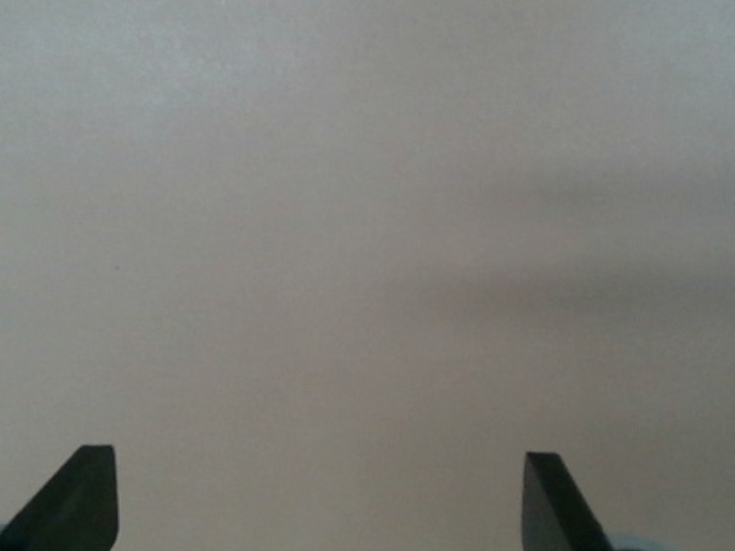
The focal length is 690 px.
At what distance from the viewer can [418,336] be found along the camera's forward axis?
643mm

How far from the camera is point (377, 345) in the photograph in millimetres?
646

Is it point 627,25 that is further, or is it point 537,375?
point 537,375

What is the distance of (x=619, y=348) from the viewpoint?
643 millimetres

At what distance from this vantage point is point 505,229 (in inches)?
24.40

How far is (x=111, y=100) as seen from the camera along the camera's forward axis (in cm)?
59.8

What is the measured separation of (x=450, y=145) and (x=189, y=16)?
0.252 meters

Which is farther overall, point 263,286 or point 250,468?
point 250,468

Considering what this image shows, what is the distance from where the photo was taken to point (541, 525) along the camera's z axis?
14.1cm

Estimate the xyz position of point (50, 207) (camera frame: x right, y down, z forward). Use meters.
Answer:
(-0.287, -0.062, 0.620)

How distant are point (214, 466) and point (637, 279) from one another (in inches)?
17.09

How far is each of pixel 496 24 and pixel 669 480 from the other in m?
0.457

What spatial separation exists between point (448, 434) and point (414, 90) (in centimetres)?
32.1

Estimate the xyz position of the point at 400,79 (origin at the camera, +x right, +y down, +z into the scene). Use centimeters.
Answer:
(2.9, -17.1, 59.1)

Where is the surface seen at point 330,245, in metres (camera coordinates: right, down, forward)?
(-0.033, -0.028, 0.625)

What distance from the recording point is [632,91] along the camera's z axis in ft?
1.939

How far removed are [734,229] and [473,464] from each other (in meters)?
0.322

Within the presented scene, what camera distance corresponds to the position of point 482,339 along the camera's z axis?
25.32 inches

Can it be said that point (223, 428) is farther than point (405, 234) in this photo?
Yes

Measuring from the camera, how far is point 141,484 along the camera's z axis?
0.682m

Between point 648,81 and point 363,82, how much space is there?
0.248 m
